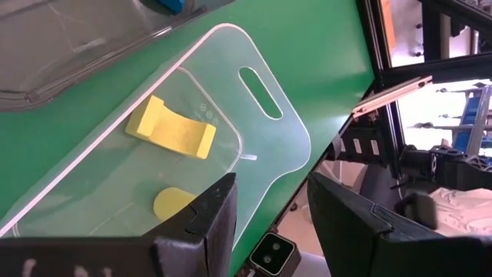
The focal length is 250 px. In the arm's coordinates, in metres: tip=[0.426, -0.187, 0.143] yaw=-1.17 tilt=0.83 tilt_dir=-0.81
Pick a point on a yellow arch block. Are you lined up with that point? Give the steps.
Yellow arch block: at (180, 134)
Spot straight below the gripper: (141, 155)
Error right in the picture ≈ 0.024 m
Error up in the picture ≈ 0.017 m
Picture right, in the arm's axes = (cos(yaw), sin(yaw)) = (cos(-1.17), sin(-1.17)) = (0.390, -0.921)
Picture up, in the arm's axes = (-sin(yaw), cos(yaw)) = (0.921, 0.390)
Move = error right × picture right + error up × picture up = 0.024 × (0.390, -0.921) + 0.017 × (0.921, 0.390) = (0.025, -0.015) m
Goal = tip + move = (0.426, -0.187) + (0.025, -0.015) = (0.451, -0.202) m
Length of the move = √(0.025² + (-0.015)²) = 0.029 m
Lined up (within 0.02 m)? 0.029 ≥ 0.02, so no
